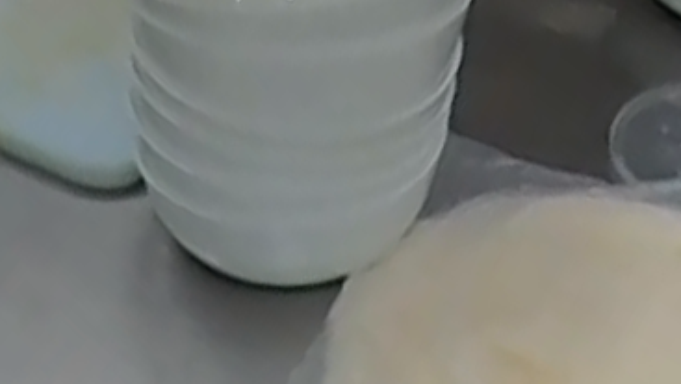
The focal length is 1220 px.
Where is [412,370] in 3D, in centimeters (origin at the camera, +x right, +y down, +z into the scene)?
(3.9, 9.5, 65.2)

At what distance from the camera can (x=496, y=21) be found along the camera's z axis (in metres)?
1.574

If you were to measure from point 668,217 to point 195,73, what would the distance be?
308 millimetres

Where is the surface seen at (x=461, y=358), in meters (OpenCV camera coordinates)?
(0.064, 0.089, 0.654)

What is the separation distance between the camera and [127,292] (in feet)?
2.384

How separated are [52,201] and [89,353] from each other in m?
0.119

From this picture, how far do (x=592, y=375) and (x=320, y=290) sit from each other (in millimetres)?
166

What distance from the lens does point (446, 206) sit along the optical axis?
29.55 inches

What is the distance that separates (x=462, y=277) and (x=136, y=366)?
0.195 metres

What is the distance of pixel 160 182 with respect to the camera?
2.231 feet

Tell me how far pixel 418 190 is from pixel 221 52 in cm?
17.7

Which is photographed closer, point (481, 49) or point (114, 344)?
point (114, 344)

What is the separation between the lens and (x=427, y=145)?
70.7cm

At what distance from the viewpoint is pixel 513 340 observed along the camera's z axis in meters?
0.665

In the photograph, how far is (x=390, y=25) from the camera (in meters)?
0.621

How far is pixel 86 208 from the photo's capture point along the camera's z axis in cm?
76.4

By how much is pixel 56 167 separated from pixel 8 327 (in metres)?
0.131

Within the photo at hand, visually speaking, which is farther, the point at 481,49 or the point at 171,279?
the point at 481,49

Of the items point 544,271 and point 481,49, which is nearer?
point 544,271

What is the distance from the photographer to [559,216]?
2.391 feet

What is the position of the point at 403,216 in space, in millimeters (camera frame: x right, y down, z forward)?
(37, 14, 724)
